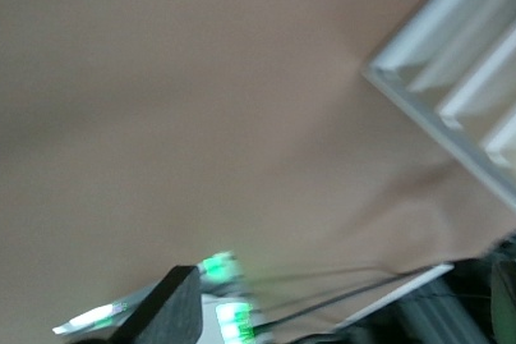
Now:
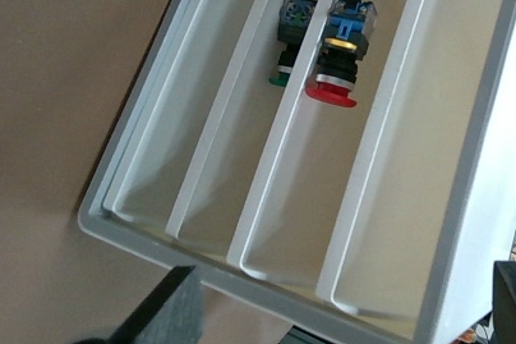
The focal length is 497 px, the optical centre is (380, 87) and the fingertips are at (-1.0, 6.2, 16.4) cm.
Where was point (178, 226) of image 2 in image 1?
[414, 88]
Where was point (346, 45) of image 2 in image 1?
out of view
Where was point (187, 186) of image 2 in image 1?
[432, 66]
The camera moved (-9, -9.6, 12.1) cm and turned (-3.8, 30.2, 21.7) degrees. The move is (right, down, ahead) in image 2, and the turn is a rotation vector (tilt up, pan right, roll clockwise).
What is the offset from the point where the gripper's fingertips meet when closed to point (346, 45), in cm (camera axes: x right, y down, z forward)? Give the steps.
In image 1: out of view, so can't triangulate
Estimated depth ≈ 34.7 cm
Right of the camera = (x - centre x) × depth / focal length = (346 - 380) × 34.7 / 497 = -2.4 cm
Down from the camera = (y - centre y) × depth / focal length = (45 - 87) × 34.7 / 497 = -2.9 cm
Offset = (right, down, depth) - fingertips = (-2.4, -2.9, 34.7) - (-1.0, 6.2, 16.4) = (-1.4, -9.1, 18.3) cm
Between the fingers? no
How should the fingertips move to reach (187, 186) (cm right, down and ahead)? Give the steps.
In image 1: (432, 66)
Lens distortion: small
Corrected for the turn = (432, 66) rotated by (3.8, -30.2, -21.7) degrees = (143, 63)
Parallax in y = 63 - 186 = -123 px
Pixels from centre = 63 - 87 = -24 px
Depth = (focal length × move down - pixels from centre × move ahead) / parallax = (497 × (-9.6) - (-24) × 12.1) / (-123) = (-4771.2 - (-290.4)) / (-123) = -4480.8 / (-123) = 36.4 cm
Right of the camera ≈ -14.3 cm
Down from the camera ≈ 7.3 cm
Offset = (right, down, depth) - fingertips = (-14.3, 7.3, 36.4) - (-1.0, 6.2, 16.4) = (-13.3, 1.1, 20.0) cm
Between the fingers? no
